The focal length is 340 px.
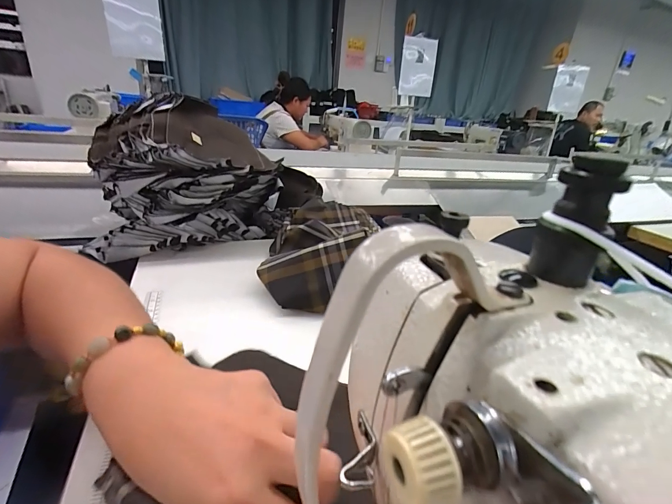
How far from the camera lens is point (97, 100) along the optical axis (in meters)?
1.385

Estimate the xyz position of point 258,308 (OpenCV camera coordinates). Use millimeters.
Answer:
(-107, 78, 474)

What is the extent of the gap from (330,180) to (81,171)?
64.5cm

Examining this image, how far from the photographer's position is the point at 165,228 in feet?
1.849

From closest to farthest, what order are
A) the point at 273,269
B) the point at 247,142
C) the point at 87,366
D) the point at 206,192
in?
the point at 87,366
the point at 273,269
the point at 206,192
the point at 247,142

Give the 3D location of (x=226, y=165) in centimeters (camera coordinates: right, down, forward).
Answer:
(-17.2, -13.6, 54.0)

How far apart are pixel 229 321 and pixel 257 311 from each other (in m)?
0.038

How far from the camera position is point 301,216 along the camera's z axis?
59.4cm

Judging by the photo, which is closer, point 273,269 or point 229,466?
point 229,466

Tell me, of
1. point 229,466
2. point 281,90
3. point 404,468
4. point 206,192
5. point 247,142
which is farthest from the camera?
point 281,90

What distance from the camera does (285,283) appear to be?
462mm

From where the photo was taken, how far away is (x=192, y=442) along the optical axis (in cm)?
18.2

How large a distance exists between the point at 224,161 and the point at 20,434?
65.6 centimetres

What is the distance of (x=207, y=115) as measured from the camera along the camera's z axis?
2.257 feet

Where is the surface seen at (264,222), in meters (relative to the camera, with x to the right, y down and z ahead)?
(-0.146, -0.061, 0.706)

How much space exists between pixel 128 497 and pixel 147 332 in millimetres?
109

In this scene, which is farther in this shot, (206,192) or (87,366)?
(206,192)

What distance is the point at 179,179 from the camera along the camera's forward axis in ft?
1.762

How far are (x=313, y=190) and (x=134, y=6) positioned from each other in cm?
121.4

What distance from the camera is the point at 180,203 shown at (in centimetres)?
54.1

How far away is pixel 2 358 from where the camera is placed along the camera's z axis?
66.0cm

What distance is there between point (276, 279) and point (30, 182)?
0.723 m
